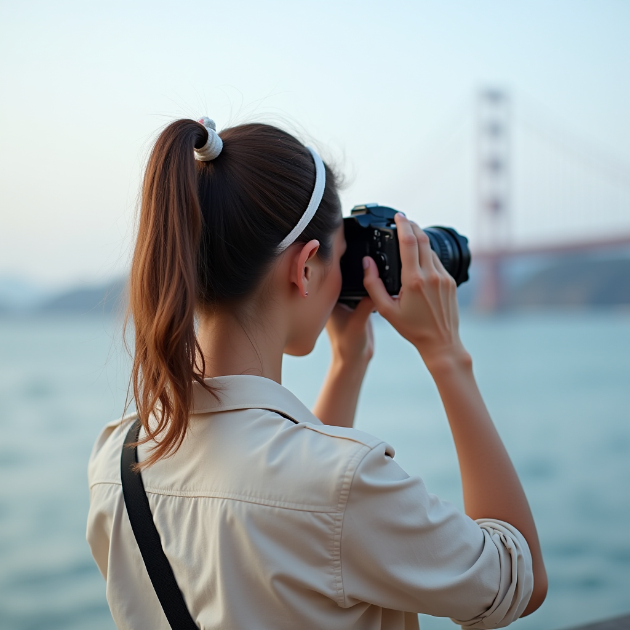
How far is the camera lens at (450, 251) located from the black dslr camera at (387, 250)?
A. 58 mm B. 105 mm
B. 105 mm
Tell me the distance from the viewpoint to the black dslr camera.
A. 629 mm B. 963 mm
B. 963 mm
